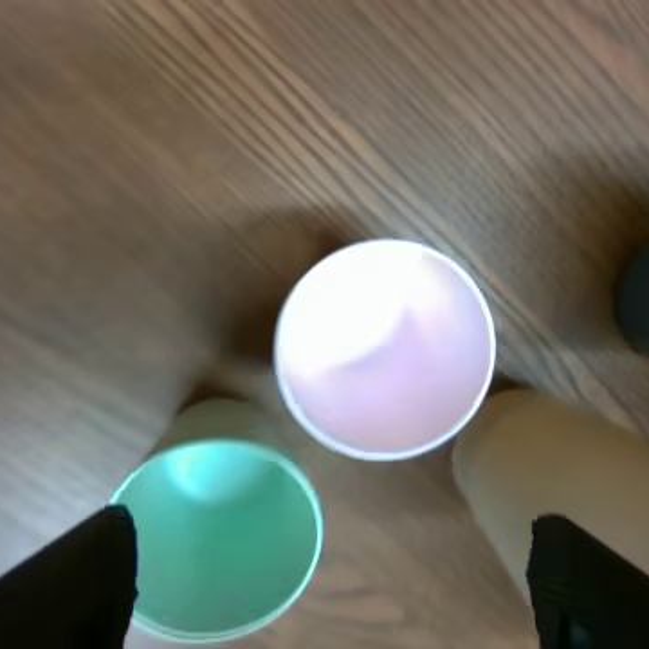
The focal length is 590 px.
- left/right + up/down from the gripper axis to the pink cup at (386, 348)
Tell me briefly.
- It's 2.3cm right and 5.8cm down.
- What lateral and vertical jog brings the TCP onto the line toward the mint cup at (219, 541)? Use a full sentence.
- To point right at the mint cup at (219, 541), I need to shift 5.3cm left and 12.9cm down.
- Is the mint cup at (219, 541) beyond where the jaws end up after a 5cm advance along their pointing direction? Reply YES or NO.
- YES.
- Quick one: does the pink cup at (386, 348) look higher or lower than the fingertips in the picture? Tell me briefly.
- In the picture, the pink cup at (386, 348) appears higher than the fingertips.
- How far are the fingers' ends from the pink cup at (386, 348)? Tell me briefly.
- Distance from the fingertips to the pink cup at (386, 348): 18.2cm.
